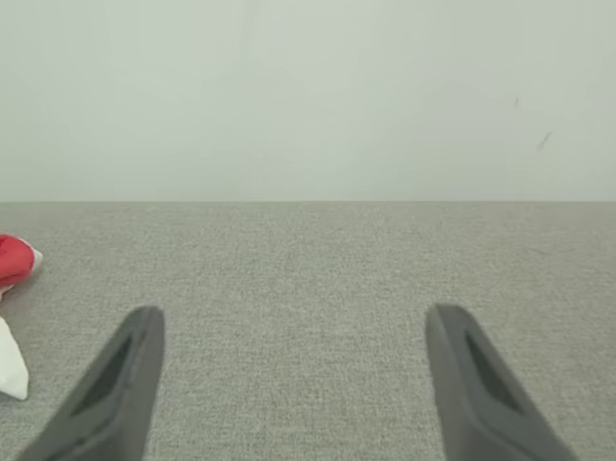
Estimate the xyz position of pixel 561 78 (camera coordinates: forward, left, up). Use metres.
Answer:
(0.627, -0.232, 0.138)

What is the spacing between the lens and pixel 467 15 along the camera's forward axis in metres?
0.604

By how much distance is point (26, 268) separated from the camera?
1.133 ft

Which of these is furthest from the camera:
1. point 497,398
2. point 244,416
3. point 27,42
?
point 27,42

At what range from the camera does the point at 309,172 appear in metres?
0.654

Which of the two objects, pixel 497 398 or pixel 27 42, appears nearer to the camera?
pixel 497 398

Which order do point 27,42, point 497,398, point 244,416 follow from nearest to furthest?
1. point 497,398
2. point 244,416
3. point 27,42

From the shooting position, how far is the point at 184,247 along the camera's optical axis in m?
0.402

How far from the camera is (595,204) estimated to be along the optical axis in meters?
0.475

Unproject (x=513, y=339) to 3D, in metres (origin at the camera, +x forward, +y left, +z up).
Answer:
(0.304, -0.095, -0.051)

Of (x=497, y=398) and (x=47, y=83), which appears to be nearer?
(x=497, y=398)

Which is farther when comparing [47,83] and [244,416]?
[47,83]

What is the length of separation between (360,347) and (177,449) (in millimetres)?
98

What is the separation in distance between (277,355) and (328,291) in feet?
0.205

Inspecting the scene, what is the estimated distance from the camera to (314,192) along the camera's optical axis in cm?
66.2

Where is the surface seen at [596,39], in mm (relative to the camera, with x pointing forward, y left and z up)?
(614, -257, 170)

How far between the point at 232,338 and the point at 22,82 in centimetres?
42.9

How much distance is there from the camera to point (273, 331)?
30.9 cm

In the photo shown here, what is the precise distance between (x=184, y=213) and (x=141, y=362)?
36.9 cm

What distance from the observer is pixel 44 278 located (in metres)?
0.365

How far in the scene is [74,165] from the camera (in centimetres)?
64.6

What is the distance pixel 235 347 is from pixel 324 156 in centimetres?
37.4

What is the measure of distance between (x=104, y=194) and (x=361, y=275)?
0.380 meters
